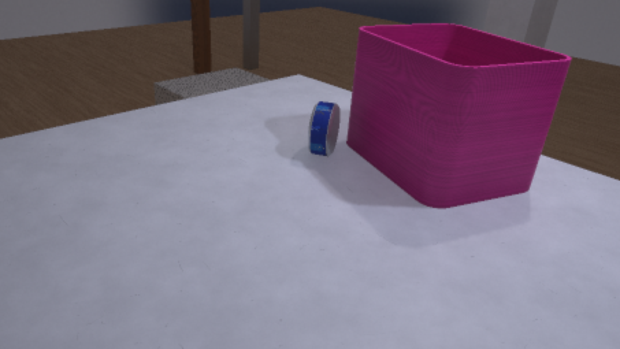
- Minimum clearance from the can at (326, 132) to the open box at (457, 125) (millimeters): 18
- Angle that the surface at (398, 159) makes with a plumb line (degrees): 0
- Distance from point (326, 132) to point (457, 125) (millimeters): 204
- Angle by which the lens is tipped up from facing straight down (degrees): 63
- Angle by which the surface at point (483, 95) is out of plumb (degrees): 0
